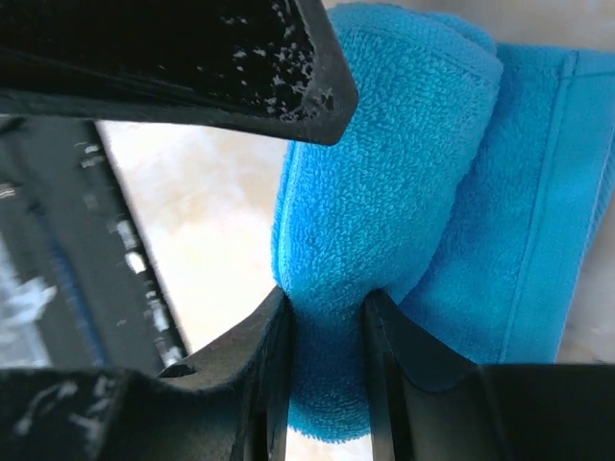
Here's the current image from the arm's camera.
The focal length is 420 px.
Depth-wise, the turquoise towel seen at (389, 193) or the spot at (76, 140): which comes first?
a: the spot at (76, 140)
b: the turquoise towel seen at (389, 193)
b
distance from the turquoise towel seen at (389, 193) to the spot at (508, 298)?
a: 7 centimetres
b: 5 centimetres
b
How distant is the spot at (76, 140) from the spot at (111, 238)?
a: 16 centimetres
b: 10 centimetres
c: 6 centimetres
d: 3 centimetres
c
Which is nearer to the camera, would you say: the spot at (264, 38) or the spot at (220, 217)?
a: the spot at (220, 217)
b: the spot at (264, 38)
b
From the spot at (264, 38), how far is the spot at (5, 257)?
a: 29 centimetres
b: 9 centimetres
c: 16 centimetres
a
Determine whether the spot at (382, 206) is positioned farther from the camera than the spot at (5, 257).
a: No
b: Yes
a
